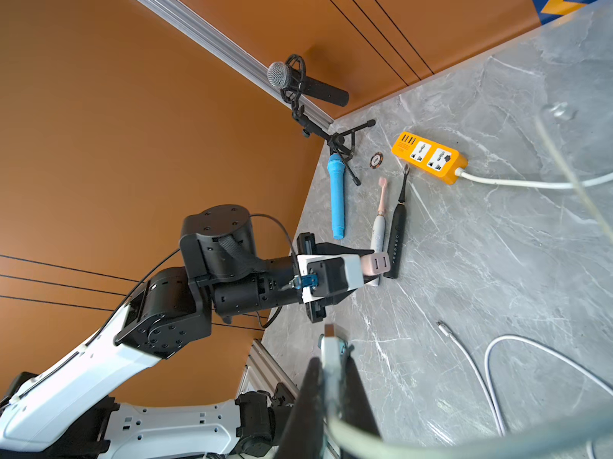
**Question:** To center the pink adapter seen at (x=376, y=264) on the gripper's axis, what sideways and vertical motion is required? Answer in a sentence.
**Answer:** It's 5.8 cm right and 11.2 cm down.

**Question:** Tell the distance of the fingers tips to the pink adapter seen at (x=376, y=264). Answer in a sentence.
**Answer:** I estimate 25.7 cm.

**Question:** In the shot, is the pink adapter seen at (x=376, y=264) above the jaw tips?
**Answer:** Yes.

